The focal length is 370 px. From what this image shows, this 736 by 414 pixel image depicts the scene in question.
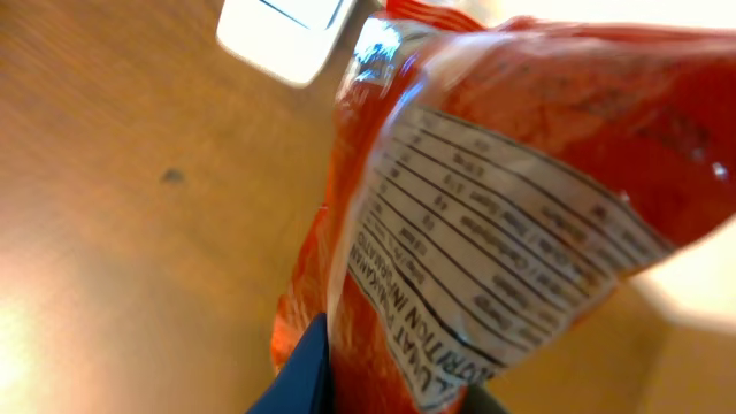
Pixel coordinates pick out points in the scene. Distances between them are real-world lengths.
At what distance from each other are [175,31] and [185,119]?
2.94 inches

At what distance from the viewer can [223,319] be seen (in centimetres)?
33.6

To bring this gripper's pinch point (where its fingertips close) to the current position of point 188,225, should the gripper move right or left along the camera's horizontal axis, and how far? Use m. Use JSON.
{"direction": "left", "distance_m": 0.153}

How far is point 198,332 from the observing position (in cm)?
32.6

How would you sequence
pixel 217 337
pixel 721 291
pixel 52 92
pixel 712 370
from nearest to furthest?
1. pixel 52 92
2. pixel 217 337
3. pixel 721 291
4. pixel 712 370

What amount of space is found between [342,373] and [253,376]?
31.9cm

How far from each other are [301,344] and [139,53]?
1.072ft

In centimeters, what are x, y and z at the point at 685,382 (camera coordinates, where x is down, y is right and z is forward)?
(29.1, 52.8, 60.8)

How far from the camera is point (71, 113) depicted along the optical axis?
286mm

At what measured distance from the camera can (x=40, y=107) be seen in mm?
278

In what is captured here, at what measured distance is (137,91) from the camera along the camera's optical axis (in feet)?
1.002

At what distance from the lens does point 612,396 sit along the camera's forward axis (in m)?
0.597

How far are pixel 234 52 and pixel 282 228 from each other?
16.3 cm

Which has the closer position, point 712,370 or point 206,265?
point 206,265

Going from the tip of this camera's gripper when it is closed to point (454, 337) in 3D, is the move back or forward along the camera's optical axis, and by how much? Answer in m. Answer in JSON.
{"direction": "back", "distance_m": 0.041}

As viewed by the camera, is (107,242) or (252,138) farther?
(252,138)

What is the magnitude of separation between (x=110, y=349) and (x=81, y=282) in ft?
0.193

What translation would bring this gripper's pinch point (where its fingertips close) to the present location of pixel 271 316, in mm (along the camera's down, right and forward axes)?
(71, -88, 260)

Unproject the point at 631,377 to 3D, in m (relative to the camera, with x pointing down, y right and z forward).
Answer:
(0.290, 0.450, 0.621)

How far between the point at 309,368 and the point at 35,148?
325mm

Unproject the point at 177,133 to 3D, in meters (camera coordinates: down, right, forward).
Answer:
(-0.061, -0.161, 0.319)

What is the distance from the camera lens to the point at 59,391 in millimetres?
284

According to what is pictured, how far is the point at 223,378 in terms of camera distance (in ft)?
1.101

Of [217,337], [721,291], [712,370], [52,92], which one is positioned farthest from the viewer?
[712,370]

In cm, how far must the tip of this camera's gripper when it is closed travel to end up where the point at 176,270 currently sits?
27.7

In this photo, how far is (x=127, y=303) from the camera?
303 mm
